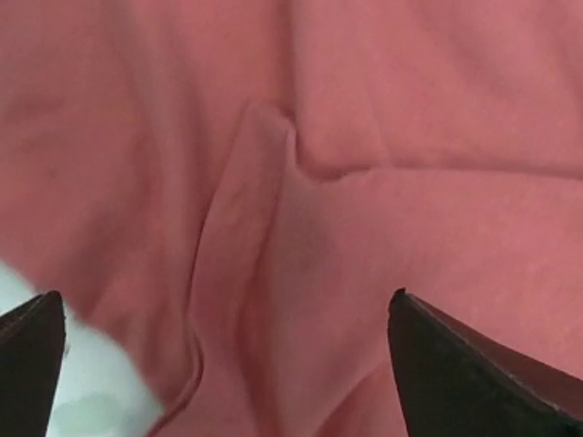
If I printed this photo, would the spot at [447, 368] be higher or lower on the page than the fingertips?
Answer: lower
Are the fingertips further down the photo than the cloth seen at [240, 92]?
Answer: yes
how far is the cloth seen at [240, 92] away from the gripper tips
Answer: roughly 72 mm
